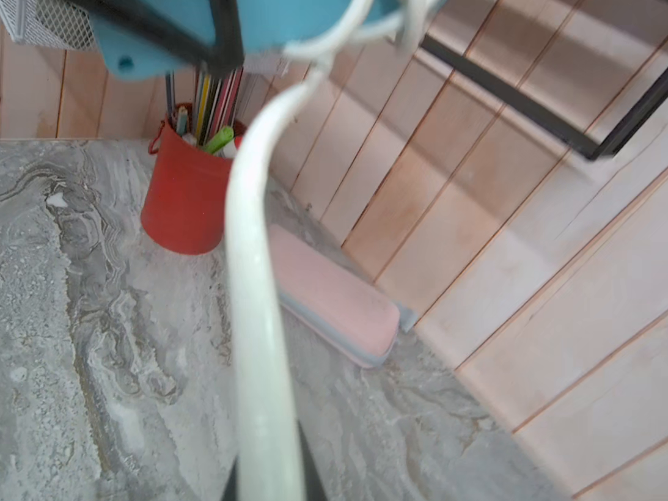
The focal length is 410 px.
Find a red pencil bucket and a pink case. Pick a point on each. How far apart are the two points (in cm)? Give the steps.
Red pencil bucket: pixel (183, 214), depth ~ 39.8 cm
Pink case: pixel (338, 305), depth ~ 40.1 cm
Offset across the image ~ 17.2 cm
Depth offset = 40.1 - 39.8 = 0.3 cm
Total distance = sqrt(offset across the image**2 + depth offset**2) = sqrt(17.2**2 + 0.3**2) = 17.2 cm
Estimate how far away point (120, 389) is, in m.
0.298
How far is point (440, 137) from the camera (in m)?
0.479
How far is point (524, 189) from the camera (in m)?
0.423
